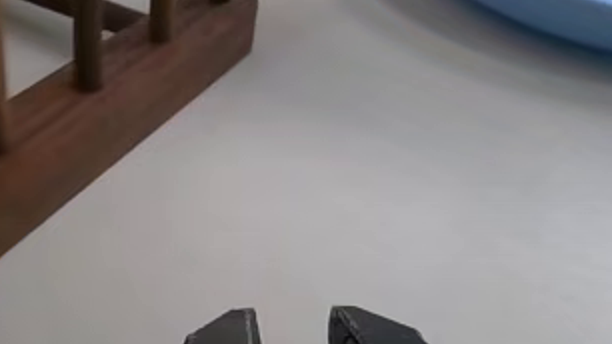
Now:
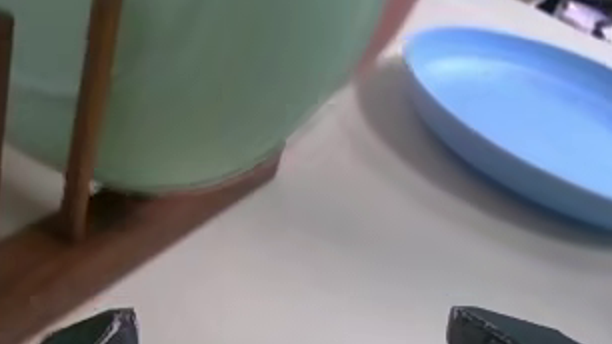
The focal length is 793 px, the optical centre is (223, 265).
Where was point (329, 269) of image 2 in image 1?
[332, 148]
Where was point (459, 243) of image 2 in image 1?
[487, 97]
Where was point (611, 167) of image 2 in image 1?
out of view
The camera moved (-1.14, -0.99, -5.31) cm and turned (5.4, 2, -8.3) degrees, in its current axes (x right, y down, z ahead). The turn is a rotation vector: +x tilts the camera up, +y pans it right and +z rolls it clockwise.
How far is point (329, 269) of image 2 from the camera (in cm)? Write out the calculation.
Match in image 1: (332, 148)
Lens distortion: small
Corrected for the turn = (332, 148) rotated by (-5.4, -2, 8.3) degrees = (313, 238)
Parallax in y = 238 - 269 = -31 px
Pixels from centre = 238 - 265 = -27 px
Depth = (focal length * move down - pixels from centre * move ahead) / parallax = (793 * (-0.99) - (-27) * (-5.31)) / (-31) = (-785.07 - 143.37) / (-31) = -928.44 / (-31) = 29.9 cm
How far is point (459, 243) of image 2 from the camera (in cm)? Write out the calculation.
Match in image 1: (487, 97)
Lens distortion: small
Corrected for the turn = (487, 97) rotated by (-5.4, -2, 8.3) degrees = (469, 212)
Parallax in y = 212 - 243 = -31 px
Pixels from centre = 212 - 265 = -53 px
Depth = (focal length * move down - pixels from centre * move ahead) / parallax = (793 * (-0.99) - (-53) * (-5.31)) / (-31) = (-785.07 - 281.43) / (-31) = -1066.5 / (-31) = 34.4 cm
